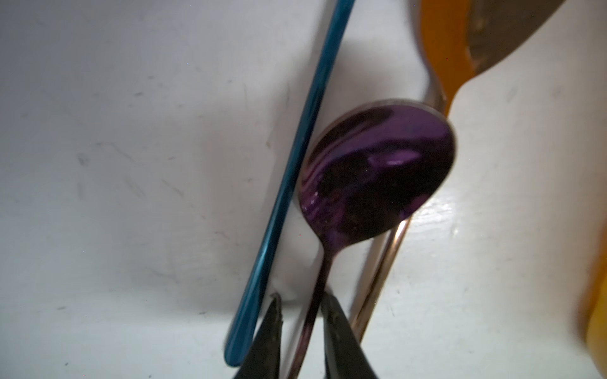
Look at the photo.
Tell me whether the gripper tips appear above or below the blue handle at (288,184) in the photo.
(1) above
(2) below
2
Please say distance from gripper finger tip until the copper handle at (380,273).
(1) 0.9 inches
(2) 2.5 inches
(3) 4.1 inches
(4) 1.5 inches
4
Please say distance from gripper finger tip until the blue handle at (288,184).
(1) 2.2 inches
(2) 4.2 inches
1
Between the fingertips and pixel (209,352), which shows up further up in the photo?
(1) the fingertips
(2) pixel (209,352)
1
